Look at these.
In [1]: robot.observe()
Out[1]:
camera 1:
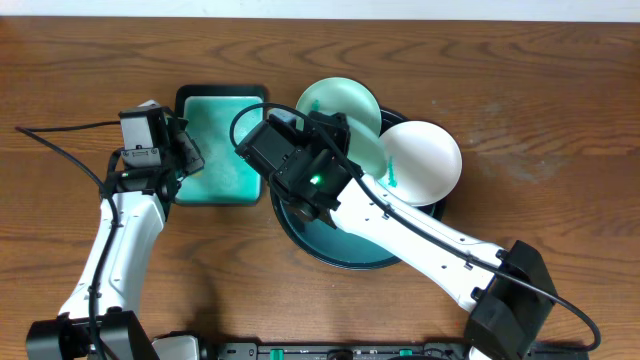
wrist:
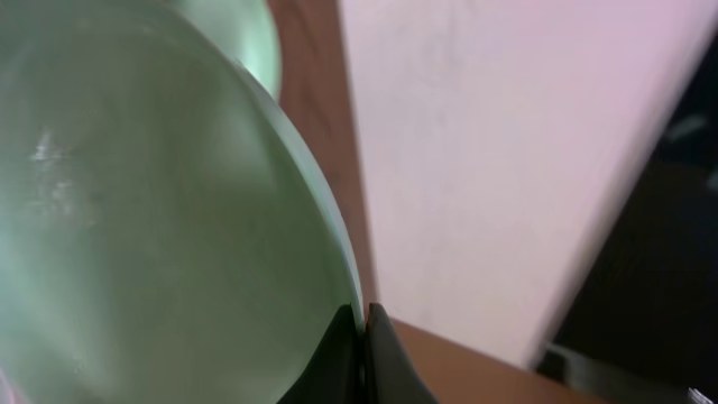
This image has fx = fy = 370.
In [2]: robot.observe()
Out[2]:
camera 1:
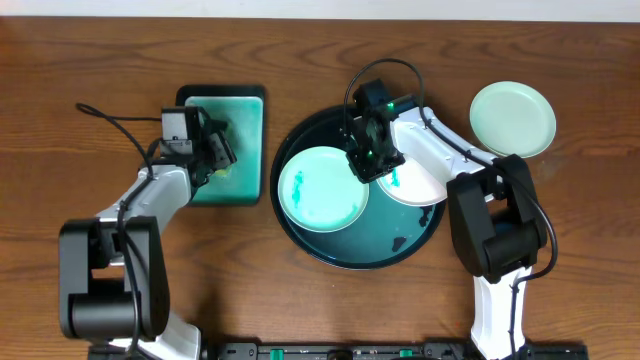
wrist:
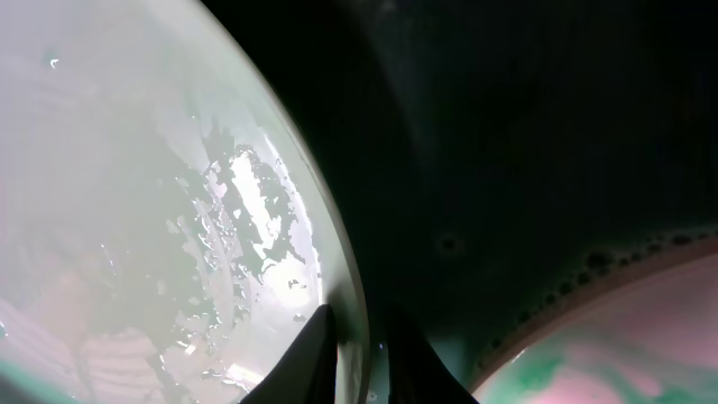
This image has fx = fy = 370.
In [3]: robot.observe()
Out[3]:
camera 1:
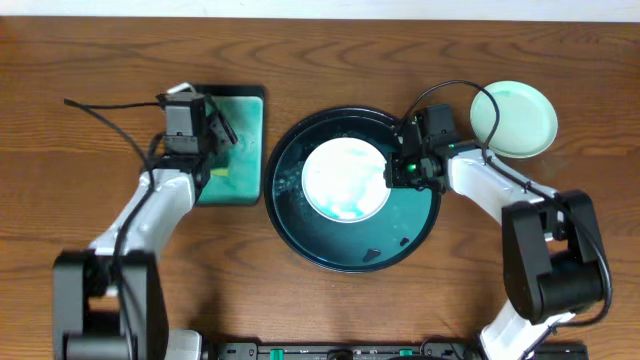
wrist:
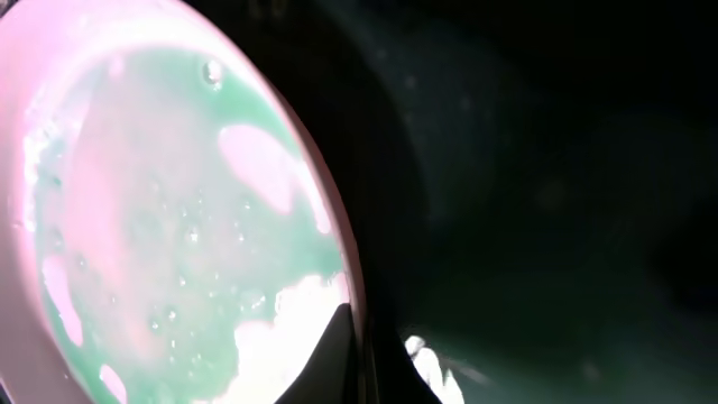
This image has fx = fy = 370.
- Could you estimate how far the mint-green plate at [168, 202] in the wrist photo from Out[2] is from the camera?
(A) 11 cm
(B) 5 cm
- (A)
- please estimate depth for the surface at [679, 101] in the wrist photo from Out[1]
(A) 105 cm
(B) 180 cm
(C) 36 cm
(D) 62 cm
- (C)
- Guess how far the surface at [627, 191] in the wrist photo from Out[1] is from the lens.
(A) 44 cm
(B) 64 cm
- (A)
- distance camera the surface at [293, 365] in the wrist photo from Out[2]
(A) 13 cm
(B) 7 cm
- (B)
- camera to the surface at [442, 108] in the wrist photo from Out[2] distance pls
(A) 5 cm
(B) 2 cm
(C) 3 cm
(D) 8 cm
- (D)
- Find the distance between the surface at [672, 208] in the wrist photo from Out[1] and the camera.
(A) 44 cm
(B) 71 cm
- (A)
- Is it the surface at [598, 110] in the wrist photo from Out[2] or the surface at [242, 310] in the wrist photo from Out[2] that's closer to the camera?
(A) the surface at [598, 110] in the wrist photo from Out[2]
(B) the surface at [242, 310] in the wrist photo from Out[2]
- (A)
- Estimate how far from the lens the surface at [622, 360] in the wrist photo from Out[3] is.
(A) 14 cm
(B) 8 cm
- (B)
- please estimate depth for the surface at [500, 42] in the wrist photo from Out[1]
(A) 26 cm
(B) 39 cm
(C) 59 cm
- (B)
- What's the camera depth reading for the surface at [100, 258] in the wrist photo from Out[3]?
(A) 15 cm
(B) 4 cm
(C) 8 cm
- (A)
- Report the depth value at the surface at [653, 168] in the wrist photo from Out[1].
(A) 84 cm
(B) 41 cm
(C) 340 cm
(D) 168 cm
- (B)
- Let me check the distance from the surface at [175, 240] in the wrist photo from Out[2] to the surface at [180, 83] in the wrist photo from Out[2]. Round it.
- 5 cm
